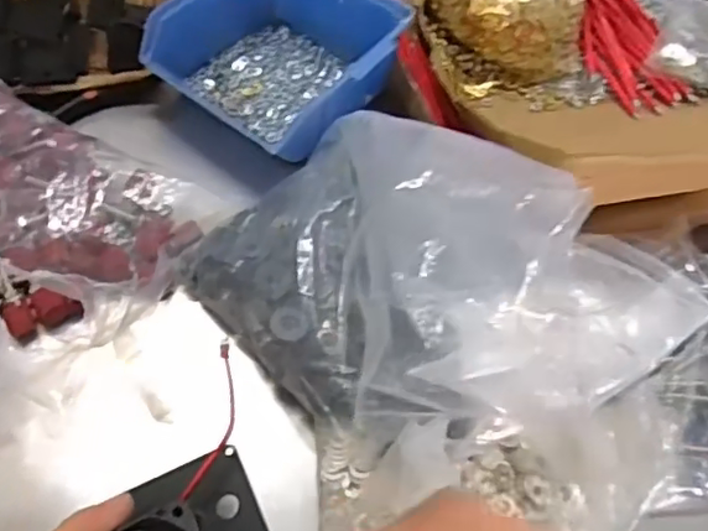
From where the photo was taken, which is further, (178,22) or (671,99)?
(671,99)

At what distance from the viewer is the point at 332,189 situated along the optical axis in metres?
0.381

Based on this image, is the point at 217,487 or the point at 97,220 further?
the point at 97,220

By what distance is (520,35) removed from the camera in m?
0.475

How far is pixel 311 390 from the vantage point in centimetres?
34.7

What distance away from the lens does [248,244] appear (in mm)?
372

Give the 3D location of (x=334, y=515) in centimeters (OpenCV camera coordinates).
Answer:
(-1.1, 11.6, 33.2)

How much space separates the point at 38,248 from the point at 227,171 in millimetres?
139

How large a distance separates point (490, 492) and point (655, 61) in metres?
0.314

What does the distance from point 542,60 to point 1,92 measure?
356mm

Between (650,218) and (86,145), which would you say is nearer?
(86,145)

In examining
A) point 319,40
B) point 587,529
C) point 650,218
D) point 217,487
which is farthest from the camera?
point 319,40

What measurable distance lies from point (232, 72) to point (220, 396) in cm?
22.4

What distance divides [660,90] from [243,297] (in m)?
0.316

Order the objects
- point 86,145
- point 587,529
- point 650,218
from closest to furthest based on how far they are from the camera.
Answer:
point 587,529
point 86,145
point 650,218

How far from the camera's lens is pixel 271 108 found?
0.467m

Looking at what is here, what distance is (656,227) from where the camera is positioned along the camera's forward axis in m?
0.447

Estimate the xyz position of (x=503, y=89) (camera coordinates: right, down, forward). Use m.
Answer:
(0.098, -0.119, 0.491)

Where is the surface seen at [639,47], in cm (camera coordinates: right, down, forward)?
(19.0, -14.9, 50.9)

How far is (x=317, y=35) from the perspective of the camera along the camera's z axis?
50.1cm

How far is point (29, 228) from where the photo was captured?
0.368 meters

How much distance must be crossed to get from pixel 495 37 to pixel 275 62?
0.486 ft

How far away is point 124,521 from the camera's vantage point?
284 millimetres
